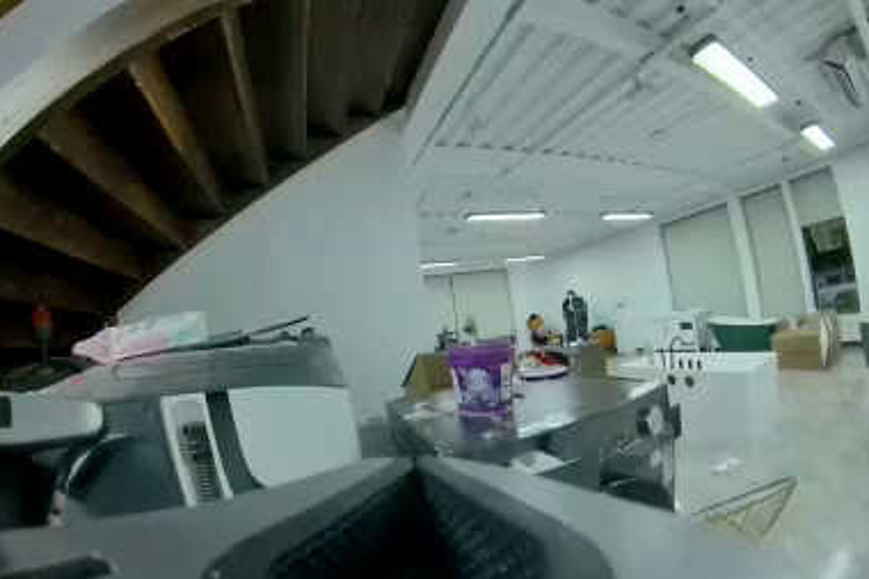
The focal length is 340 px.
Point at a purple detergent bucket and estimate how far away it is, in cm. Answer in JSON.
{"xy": [485, 365], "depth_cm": 75.6}
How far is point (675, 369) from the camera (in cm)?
273.4
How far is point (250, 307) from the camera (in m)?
1.713
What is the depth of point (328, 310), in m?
1.852
